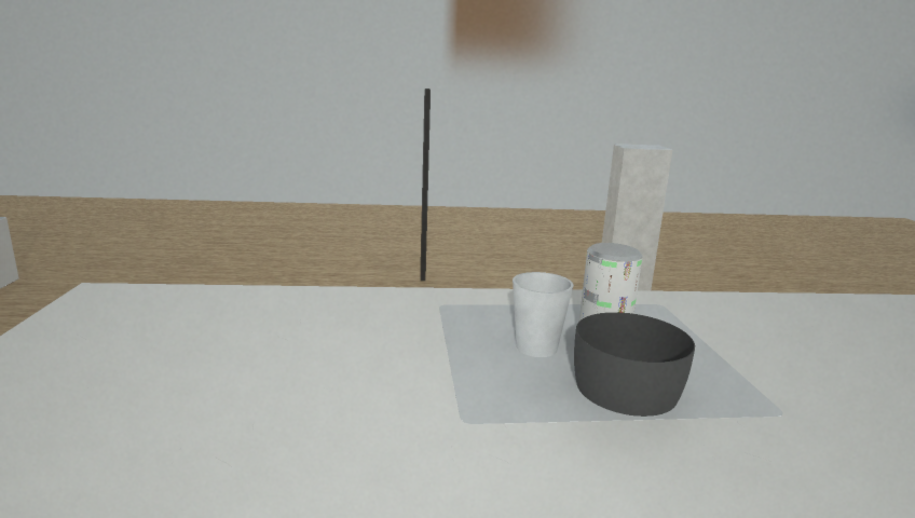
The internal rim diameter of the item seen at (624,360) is 11.9 cm.
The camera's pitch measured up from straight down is 72°.
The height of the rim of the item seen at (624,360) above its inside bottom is 5.8 cm.
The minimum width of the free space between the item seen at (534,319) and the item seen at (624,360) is 3.1 cm.
